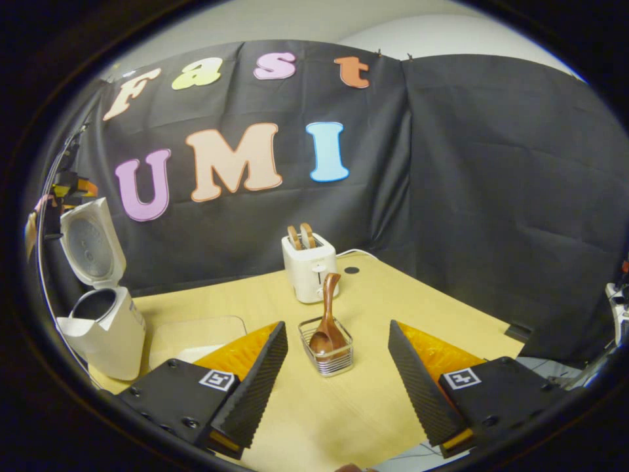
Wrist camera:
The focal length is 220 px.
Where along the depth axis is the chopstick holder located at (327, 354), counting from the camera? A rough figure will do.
13 cm or so.
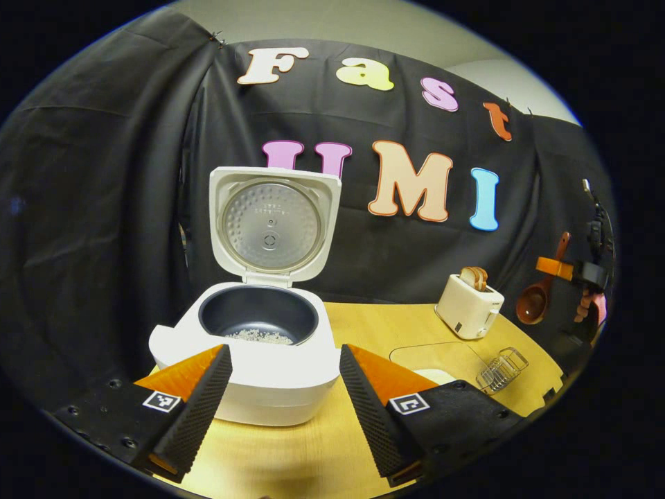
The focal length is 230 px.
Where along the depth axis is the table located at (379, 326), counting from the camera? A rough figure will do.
60 cm or so.
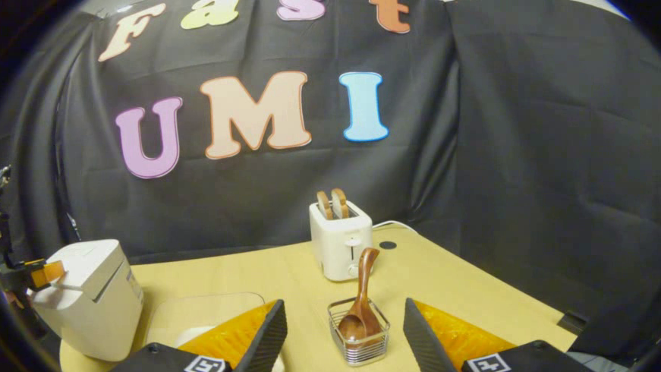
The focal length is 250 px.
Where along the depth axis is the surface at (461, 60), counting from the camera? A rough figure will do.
41 cm or so.
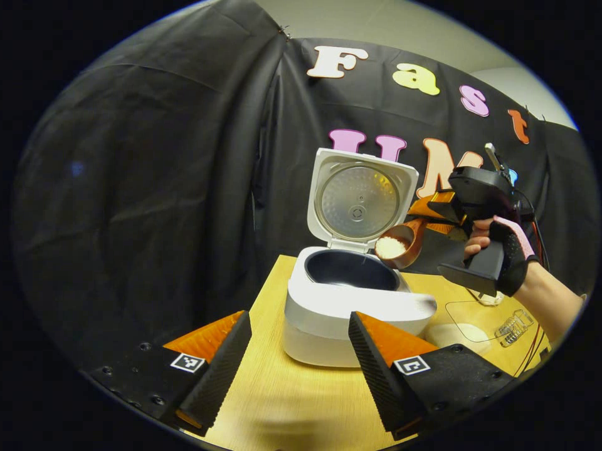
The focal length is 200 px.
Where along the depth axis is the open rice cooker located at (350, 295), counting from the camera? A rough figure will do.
24 cm or so.
